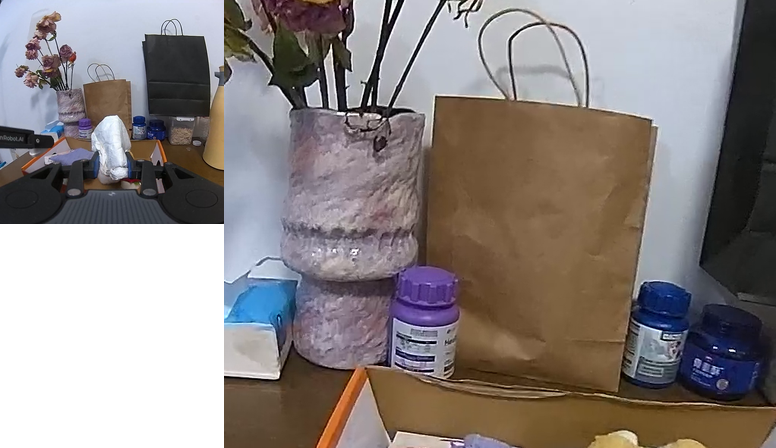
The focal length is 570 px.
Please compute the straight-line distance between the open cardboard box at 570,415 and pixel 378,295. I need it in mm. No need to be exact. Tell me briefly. Just about 223 mm.
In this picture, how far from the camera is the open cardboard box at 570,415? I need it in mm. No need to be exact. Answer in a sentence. The depth is 386 mm.
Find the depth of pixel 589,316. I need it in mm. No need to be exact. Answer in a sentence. That's 524 mm.
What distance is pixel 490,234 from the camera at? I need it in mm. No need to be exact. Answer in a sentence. Pixel 490,234 sits about 528 mm away.
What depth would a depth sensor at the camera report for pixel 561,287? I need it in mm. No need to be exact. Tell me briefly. About 519 mm.
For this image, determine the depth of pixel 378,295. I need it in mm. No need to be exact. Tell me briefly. About 518 mm.
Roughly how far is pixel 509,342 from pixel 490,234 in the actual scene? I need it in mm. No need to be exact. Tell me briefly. Estimated: 105 mm.
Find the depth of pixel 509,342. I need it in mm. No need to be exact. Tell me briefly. 534 mm or so.
